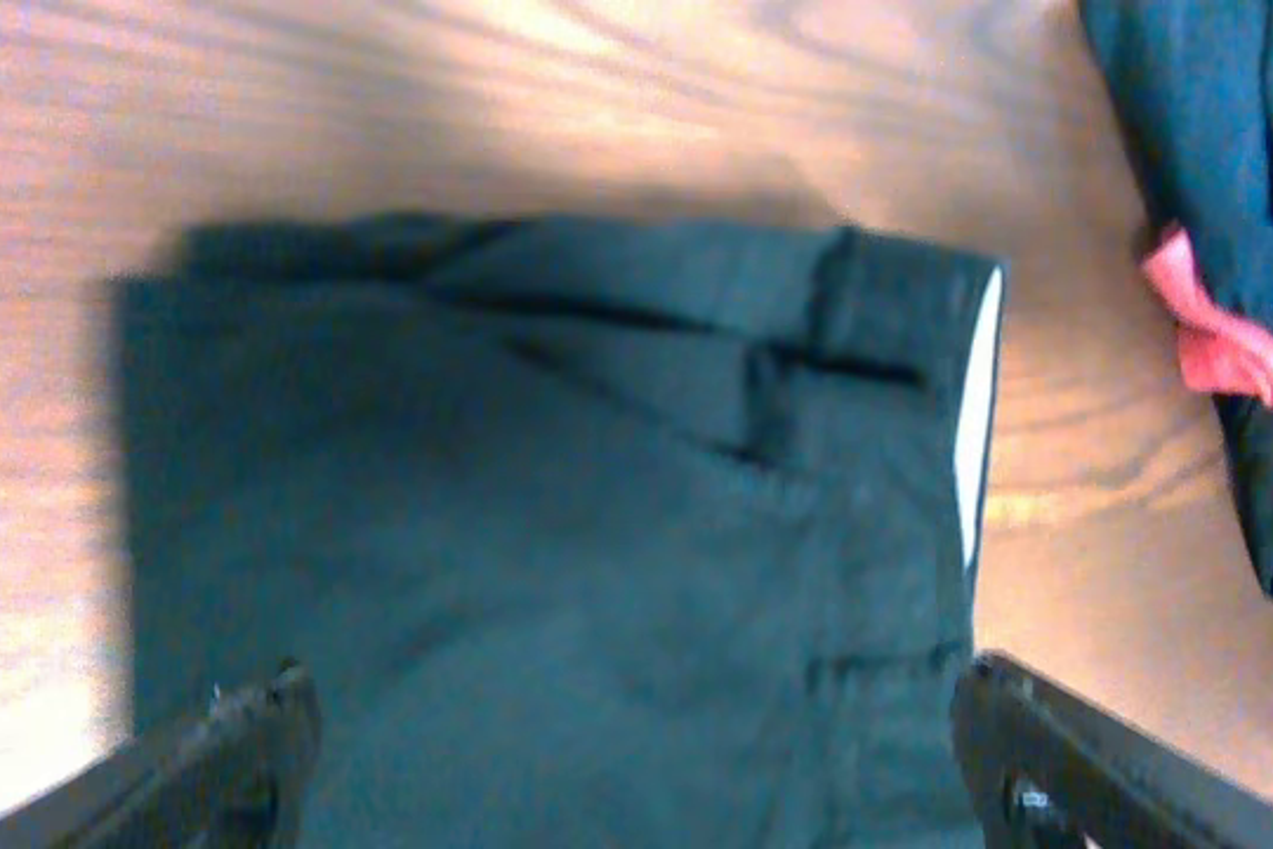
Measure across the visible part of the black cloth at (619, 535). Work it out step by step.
Actual span ≈ 25.4 cm
Opposite edges: (129, 526), (959, 542)
Span in pixels = sqrt((959 - 129)^2 + (542 - 526)^2) = 830 px
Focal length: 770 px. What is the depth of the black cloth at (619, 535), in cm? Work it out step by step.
Depth = focal length * actual span / span in pixels = 770 * 25.4 / 830 = 23.6 cm
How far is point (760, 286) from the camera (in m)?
0.256
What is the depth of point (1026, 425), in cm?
36.6
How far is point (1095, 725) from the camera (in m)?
0.077
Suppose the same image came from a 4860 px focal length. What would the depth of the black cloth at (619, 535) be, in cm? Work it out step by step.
Depth = focal length * actual span / span in pixels = 4860 * 25.4 / 830 = 148.7 cm
